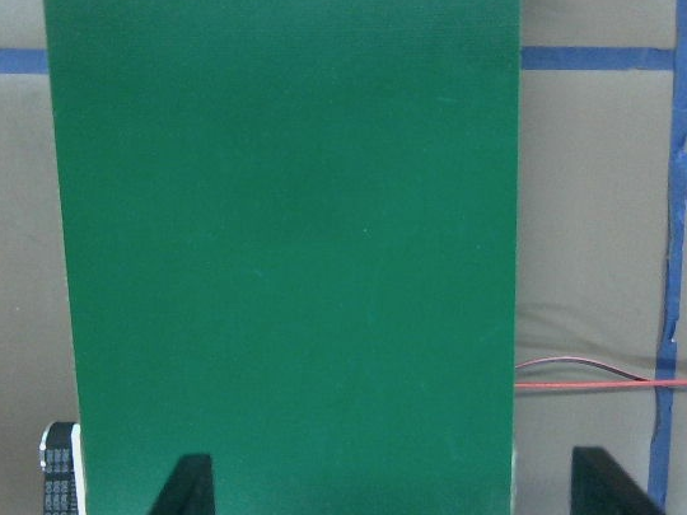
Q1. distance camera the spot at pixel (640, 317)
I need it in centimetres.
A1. 28.0 centimetres from the camera.

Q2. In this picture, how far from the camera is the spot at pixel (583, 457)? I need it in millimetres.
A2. Its depth is about 138 millimetres.

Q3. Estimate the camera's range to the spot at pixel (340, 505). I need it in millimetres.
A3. Close to 211 millimetres.

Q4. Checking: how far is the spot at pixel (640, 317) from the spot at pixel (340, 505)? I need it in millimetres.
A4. About 169 millimetres apart.

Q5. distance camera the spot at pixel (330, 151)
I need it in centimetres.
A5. The spot at pixel (330, 151) sits about 19.1 centimetres away.

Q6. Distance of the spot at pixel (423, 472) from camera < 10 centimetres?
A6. No.

